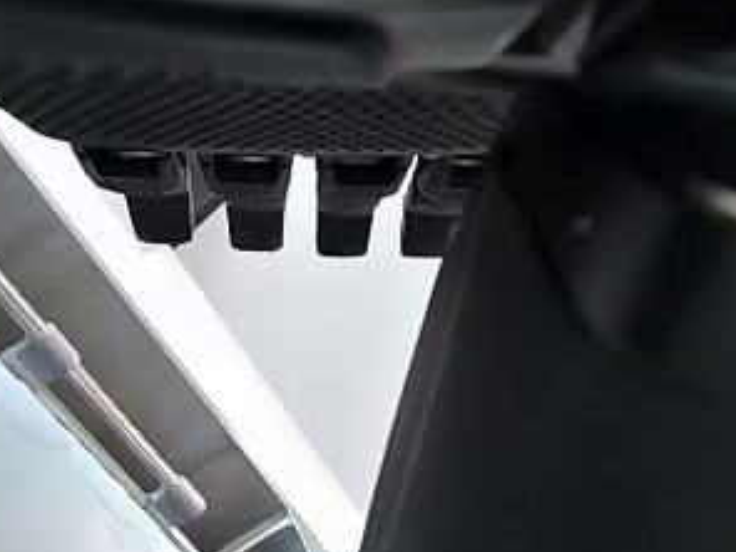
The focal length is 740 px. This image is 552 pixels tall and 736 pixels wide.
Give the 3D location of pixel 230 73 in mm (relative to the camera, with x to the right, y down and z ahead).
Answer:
(-10, -15, 56)

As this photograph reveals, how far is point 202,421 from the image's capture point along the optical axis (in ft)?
1.450

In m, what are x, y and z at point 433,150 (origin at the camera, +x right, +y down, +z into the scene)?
(0.007, -0.014, 0.085)

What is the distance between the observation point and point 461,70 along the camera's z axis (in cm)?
5.8

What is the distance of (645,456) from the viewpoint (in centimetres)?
5.0

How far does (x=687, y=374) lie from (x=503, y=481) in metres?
0.015

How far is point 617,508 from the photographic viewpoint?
5.1 centimetres

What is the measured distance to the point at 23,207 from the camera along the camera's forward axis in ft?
1.232

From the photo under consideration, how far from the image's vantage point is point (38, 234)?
381mm

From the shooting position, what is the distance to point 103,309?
0.403m

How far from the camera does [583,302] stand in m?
0.050

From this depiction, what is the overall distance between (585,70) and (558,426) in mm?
24

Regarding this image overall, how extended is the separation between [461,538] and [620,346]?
2.1 centimetres

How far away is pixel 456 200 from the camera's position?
13.0 centimetres

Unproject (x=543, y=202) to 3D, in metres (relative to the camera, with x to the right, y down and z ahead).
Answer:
(0.012, -0.005, 0.053)

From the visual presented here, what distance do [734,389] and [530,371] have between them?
0.013m

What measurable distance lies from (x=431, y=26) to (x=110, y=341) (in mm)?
391
